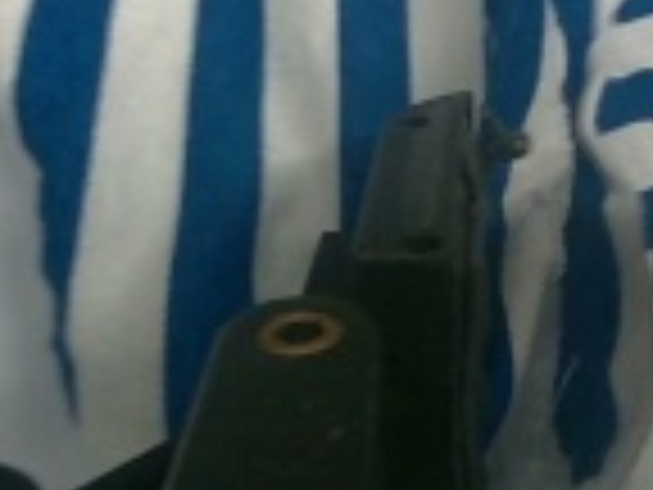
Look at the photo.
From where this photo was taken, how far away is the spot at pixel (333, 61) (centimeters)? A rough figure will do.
13 centimeters
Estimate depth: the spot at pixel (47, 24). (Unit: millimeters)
122 millimeters
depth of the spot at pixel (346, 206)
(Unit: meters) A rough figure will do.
0.12 meters
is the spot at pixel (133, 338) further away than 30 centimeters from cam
no
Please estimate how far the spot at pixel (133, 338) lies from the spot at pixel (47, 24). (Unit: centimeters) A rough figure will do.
4 centimeters
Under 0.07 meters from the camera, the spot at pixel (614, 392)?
no
